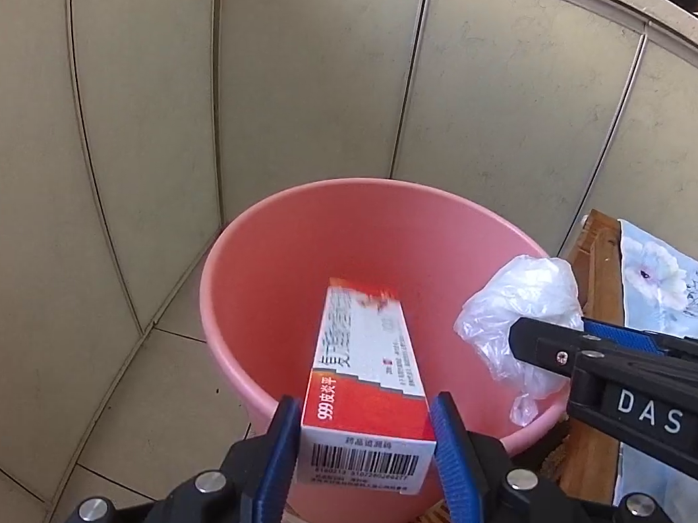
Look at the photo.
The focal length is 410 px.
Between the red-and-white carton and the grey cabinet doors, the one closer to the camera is the red-and-white carton.
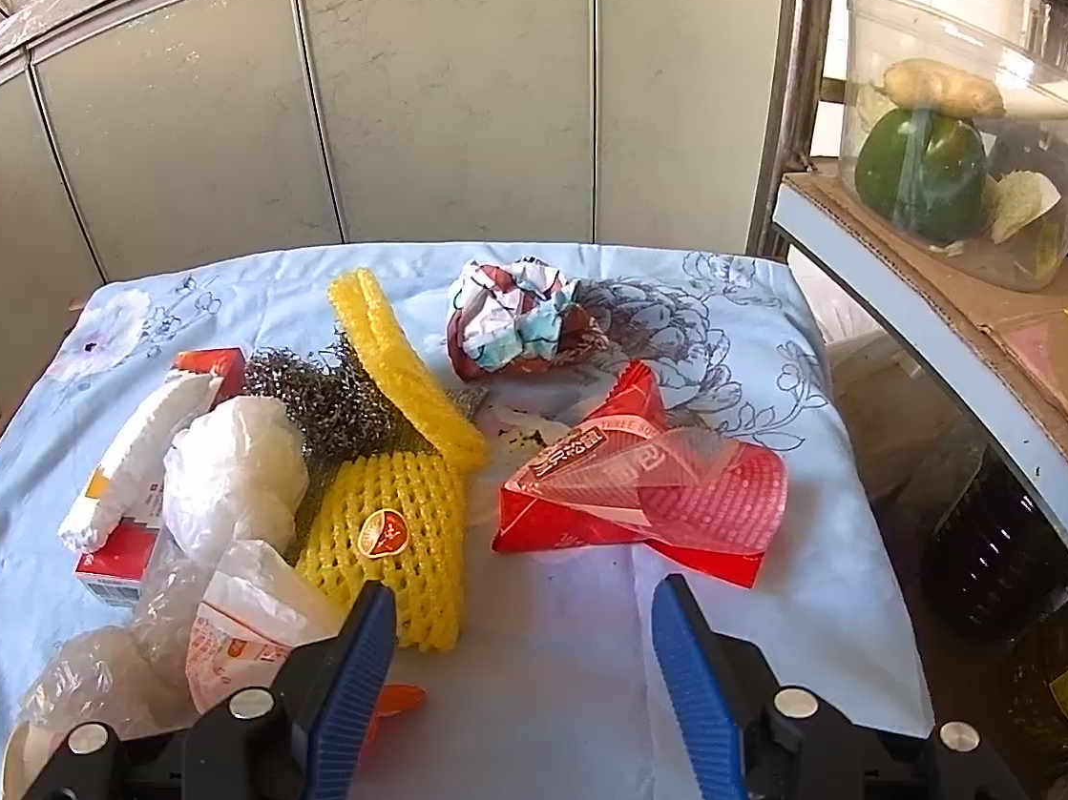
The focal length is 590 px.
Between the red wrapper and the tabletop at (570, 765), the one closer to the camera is the tabletop.
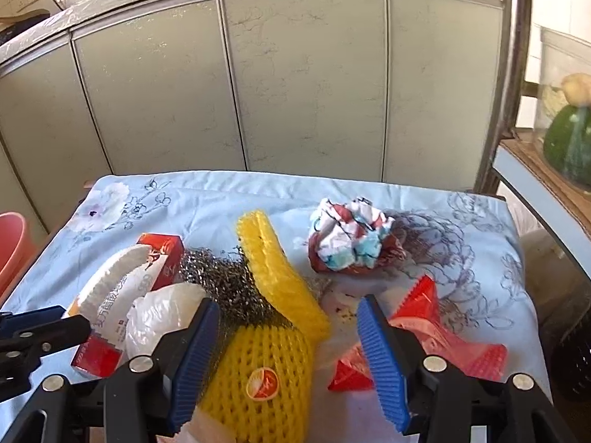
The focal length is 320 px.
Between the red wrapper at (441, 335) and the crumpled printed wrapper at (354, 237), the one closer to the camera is the red wrapper.
